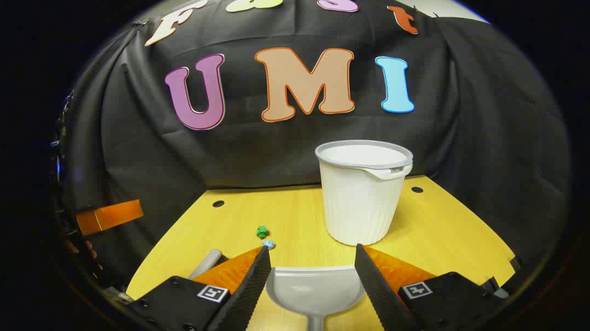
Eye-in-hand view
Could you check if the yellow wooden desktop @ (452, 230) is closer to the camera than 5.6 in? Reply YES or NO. NO
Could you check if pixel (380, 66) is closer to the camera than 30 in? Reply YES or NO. YES
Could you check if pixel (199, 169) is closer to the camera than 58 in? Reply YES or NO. YES
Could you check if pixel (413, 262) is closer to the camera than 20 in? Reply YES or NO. YES
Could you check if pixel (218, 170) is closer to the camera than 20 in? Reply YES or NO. NO
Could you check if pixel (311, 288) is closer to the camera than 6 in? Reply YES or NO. NO
